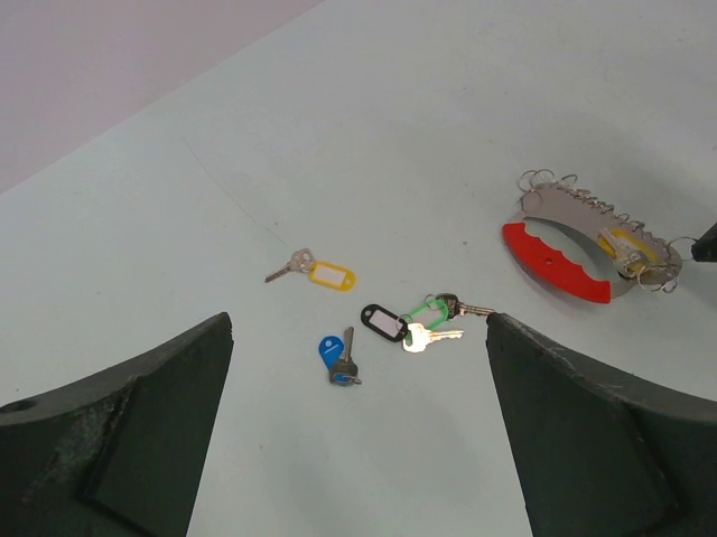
Question: Tell me how far the end effector's fingertips are from the yellow tag seen at (334, 276). Reply in plain English.
Answer: Distance from the fingertips to the yellow tag seen at (334, 276): 27.4 centimeters.

